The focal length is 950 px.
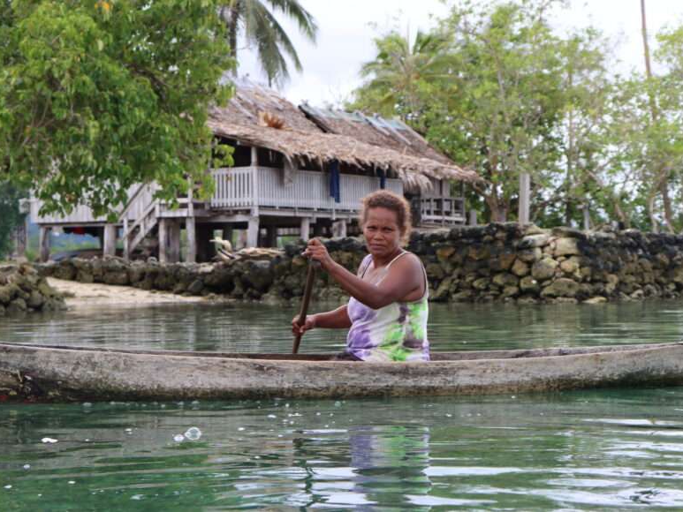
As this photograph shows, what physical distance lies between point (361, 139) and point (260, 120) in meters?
4.42

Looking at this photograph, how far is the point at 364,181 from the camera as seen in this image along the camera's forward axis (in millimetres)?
25425

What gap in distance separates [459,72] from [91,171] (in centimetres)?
2124

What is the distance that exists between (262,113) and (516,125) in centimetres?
1008

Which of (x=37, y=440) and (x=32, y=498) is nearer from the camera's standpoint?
(x=32, y=498)

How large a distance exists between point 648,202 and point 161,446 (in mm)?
24551

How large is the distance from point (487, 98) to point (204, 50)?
15006 mm

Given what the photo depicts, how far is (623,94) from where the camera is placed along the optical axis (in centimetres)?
2627

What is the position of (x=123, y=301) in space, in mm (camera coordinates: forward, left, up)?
(19840, 4566, -952)

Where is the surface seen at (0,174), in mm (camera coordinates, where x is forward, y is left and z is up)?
(12419, 4468, 1071)

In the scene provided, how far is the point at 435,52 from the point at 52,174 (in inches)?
852

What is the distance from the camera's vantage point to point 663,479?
11.7 feet

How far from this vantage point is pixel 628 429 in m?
4.76

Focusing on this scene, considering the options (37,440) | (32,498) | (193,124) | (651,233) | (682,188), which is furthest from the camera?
(682,188)

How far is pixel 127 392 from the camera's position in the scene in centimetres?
542

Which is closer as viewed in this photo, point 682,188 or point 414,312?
point 414,312

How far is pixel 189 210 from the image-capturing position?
22142 mm

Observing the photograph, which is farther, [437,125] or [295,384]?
[437,125]

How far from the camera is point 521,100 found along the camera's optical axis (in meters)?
27.5

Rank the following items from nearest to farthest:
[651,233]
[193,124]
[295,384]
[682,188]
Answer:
[295,384], [193,124], [651,233], [682,188]

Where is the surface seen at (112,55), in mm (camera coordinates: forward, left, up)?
(13112, 3164, 2779)

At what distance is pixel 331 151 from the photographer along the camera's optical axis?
22077mm

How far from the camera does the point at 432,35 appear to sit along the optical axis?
33326 millimetres
